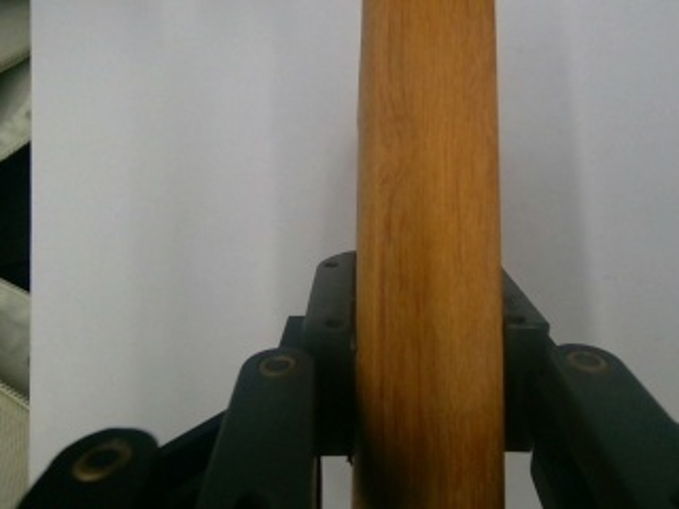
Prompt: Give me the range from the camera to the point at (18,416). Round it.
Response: 26 cm

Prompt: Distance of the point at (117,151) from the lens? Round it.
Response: 23 cm

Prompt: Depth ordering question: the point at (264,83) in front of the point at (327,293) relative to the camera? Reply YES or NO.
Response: NO

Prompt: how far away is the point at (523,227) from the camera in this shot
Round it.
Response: 19 cm

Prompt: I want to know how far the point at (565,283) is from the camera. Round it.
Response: 19 cm

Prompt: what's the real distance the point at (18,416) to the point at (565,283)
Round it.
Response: 29 cm

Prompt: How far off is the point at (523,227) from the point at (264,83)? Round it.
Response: 14 cm

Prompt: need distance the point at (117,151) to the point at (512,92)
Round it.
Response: 19 cm

